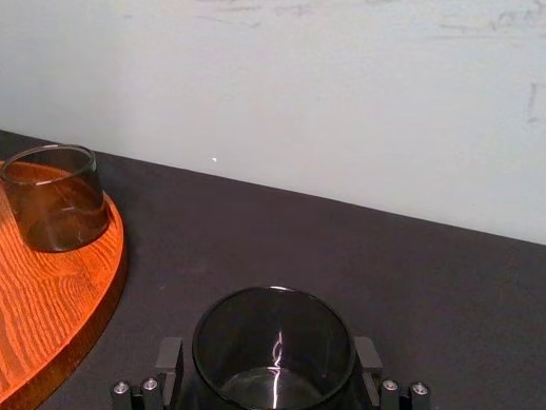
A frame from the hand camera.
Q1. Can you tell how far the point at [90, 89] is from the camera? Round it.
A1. Roughly 0.44 m from the viewpoint.

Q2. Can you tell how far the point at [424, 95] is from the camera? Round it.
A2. Roughly 0.32 m from the viewpoint.

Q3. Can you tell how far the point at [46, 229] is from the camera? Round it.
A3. Roughly 0.29 m from the viewpoint.

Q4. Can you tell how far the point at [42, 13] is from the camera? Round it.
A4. Roughly 0.42 m from the viewpoint.

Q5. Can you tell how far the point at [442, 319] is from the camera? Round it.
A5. Roughly 0.26 m from the viewpoint.

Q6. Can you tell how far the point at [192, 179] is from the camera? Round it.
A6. Roughly 0.41 m from the viewpoint.

